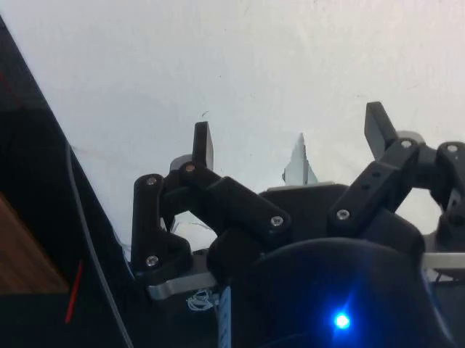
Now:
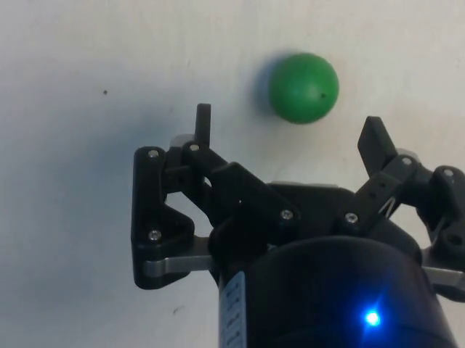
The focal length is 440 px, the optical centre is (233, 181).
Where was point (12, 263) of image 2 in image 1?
[105, 82]
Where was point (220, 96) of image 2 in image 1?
out of view
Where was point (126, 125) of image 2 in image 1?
out of view
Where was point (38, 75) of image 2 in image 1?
out of view
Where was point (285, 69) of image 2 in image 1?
out of view
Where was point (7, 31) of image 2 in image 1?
out of view
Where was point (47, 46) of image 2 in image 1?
out of view
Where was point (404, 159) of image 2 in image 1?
moved
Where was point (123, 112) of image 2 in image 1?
out of view
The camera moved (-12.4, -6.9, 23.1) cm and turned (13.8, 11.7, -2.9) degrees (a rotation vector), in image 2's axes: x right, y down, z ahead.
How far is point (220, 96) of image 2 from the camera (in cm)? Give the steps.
Same point in image 1: out of view, so can't triangulate
Depth ≈ 29.1 cm
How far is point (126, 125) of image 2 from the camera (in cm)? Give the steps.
Same point in image 1: out of view, so can't triangulate
Depth ≈ 29.7 cm
